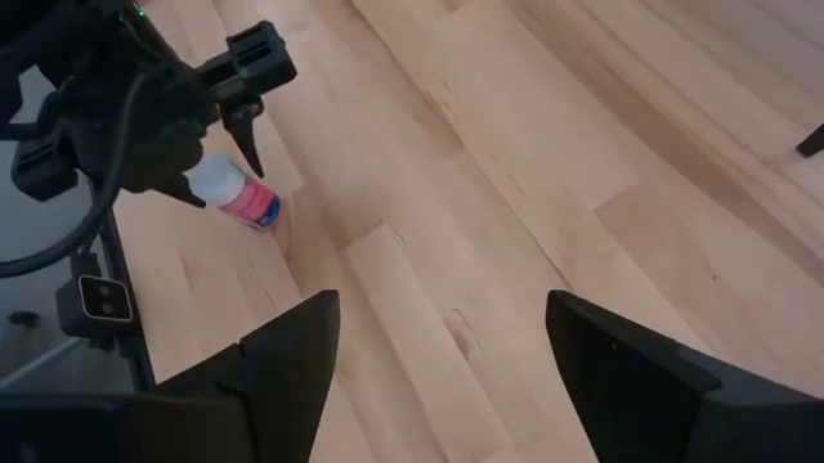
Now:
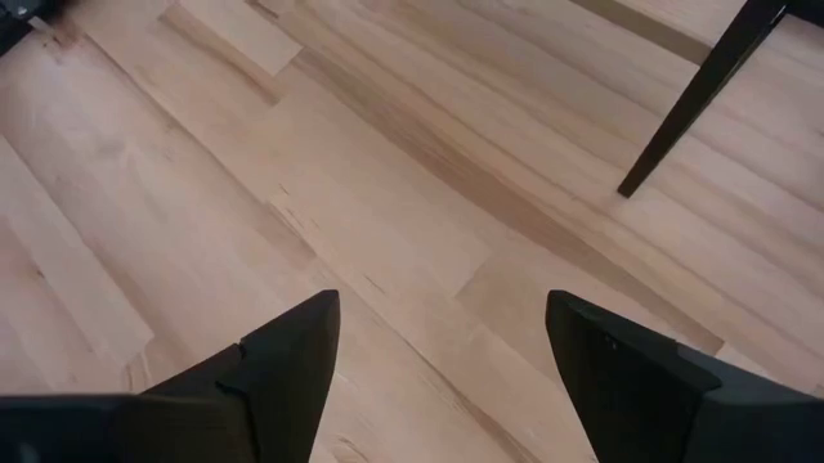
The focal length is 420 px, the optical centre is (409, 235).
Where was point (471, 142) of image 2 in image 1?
[643, 75]
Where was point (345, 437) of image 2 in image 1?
[457, 308]
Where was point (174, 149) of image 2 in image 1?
[352, 34]
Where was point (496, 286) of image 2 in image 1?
[637, 210]
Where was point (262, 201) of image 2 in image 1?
[423, 92]
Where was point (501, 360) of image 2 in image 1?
[626, 277]
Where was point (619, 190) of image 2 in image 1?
[798, 149]
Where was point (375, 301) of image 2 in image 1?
[512, 198]
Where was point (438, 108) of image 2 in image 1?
[615, 39]
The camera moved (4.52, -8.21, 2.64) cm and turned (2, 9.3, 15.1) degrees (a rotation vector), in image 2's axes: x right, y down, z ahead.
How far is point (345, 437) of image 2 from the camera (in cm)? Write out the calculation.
Match in image 1: (457, 308)
Lens distortion: small
Corrected for the turn = (457, 308) rotated by (-2, -9.3, -15.1) degrees = (409, 316)
Parallax in y = 316 - 437 = -121 px
Pixels from centre = 316 - 235 = 81 px
Depth = (focal length * move down - pixels from centre * move ahead) / parallax = (420 * (-8.21) - 81 * 2.64) / (-121) = (-3448.2 - 213.84) / (-121) = -3662.04 / (-121) = 30.3 cm
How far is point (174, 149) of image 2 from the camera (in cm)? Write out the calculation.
Match in image 1: (352, 34)
Lens distortion: small
Corrected for the turn = (352, 34) rotated by (-2, -9.3, -15.1) degrees = (232, 74)
Parallax in y = 74 - 149 = -75 px
Pixels from centre = 74 - 235 = -161 px
Depth = (focal length * move down - pixels from centre * move ahead) / parallax = (420 * (-8.21) - (-161) * 2.64) / (-75) = (-3448.2 - (-425.04)) / (-75) = -3023.16 / (-75) = 40.3 cm
